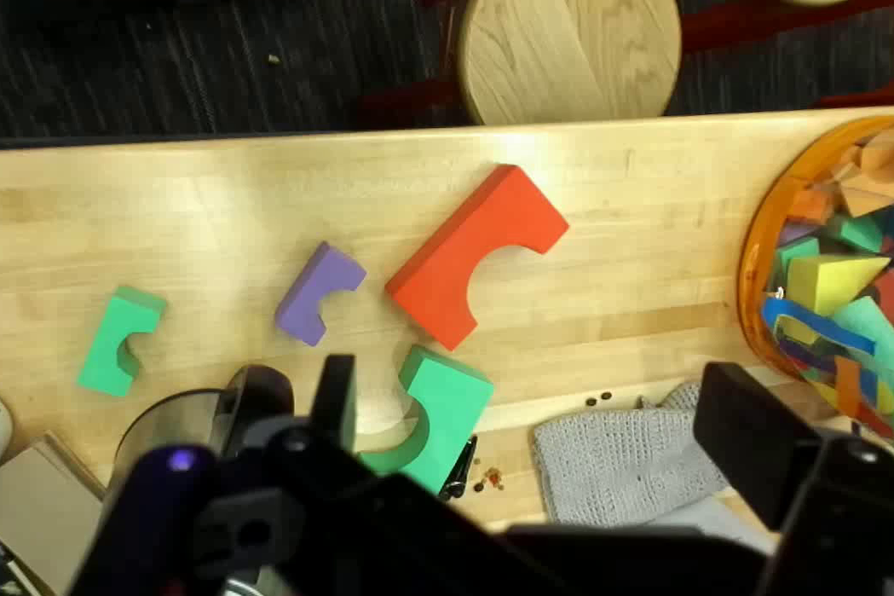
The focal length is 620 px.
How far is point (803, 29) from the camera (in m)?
1.706
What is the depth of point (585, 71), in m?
0.899
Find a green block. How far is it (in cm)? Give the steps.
Position in the image: (133, 312)
Opposite edges: (101, 391), (142, 292)
Size in the image = sqrt((142 - 101)^2 + (391 - 292)^2) = 107 px
Real size ≈ 8.1 cm
Depth = focal length * real size / size in the image = 620 * 8.1 / 107 = 46.9 cm
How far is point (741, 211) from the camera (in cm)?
63.0
